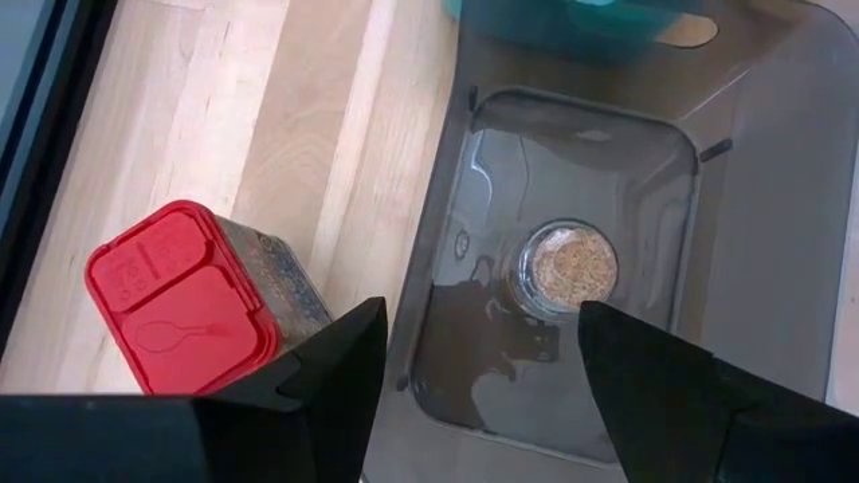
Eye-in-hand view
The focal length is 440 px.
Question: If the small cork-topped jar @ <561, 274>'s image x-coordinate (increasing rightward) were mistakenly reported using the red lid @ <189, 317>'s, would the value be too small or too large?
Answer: Too small

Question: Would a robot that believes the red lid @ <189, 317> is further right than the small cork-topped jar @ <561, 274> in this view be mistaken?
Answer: Yes

